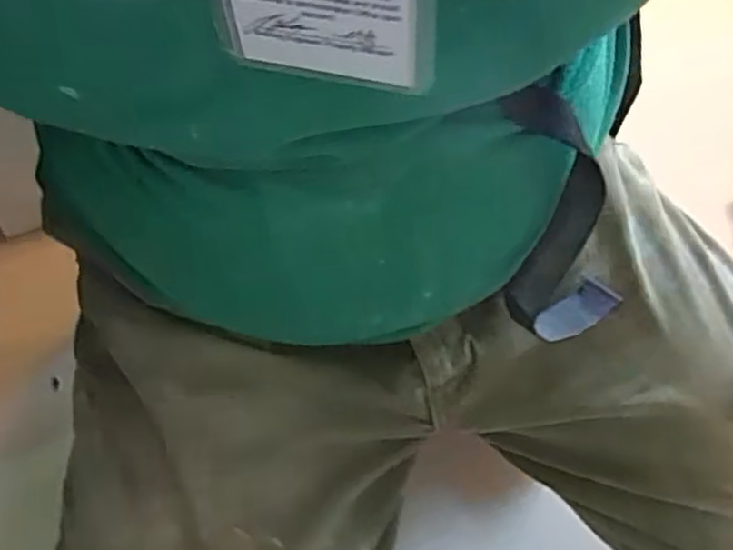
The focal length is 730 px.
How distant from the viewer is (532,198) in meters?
0.34

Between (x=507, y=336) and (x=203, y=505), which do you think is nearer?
(x=203, y=505)

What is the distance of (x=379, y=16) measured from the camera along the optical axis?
0.655 ft

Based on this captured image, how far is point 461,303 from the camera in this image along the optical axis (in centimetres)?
37.1

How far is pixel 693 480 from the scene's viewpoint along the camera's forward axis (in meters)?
0.41

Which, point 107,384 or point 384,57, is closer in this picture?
point 384,57

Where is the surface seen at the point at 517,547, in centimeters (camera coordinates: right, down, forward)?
(14.1, 25.0, 69.7)

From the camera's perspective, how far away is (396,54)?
209 millimetres

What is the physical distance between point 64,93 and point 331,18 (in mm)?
92

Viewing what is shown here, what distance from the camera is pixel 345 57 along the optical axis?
0.711 feet

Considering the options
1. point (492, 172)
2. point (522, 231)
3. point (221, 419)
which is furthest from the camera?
point (221, 419)

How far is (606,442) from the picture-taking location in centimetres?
44.0

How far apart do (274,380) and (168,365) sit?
5.7 cm

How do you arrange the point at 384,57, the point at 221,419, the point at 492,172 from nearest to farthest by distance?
the point at 384,57
the point at 492,172
the point at 221,419

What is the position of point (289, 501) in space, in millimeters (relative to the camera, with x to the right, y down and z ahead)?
(-41, 118, 397)

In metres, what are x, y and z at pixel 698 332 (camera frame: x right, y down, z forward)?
(0.192, 0.032, 0.419)

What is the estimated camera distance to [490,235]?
0.34 m

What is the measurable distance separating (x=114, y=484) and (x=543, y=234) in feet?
0.85

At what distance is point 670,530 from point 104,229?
354 mm

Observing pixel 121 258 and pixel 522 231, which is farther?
pixel 121 258

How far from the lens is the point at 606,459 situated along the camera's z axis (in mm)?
440

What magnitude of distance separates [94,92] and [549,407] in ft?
0.98
